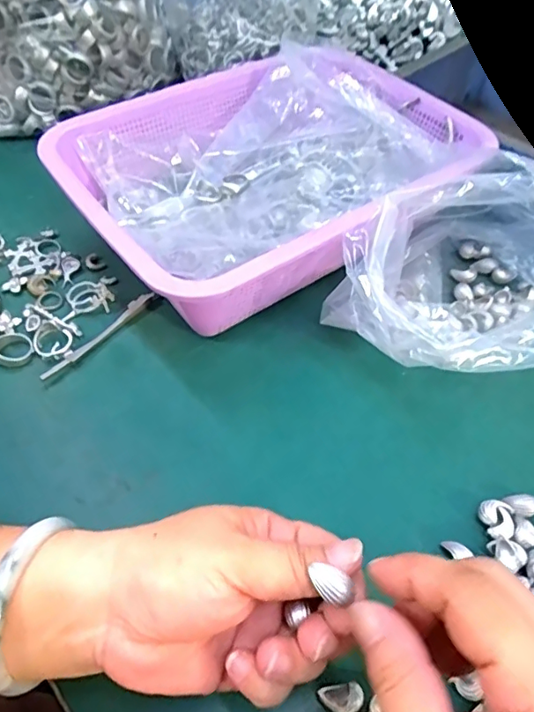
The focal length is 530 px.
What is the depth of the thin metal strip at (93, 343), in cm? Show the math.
Endpoints: (41, 380), (153, 292)
Physical size ~ 10.3 cm
Apparent size = sqrt((153 - 41)**2 + (380 - 292)**2) = 142 px
Depth = focal length * physical size / apparent size = 530 * 10.3 / 142 = 38.4 cm
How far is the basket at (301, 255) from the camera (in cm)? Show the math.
Endpoints: (138, 279), (455, 107)
Physical size ~ 29.1 cm
Apparent size = sqrt((455 - 138)**2 + (279 - 107)**2) = 361 px
Depth = focal length * physical size / apparent size = 530 * 29.1 / 361 = 42.7 cm
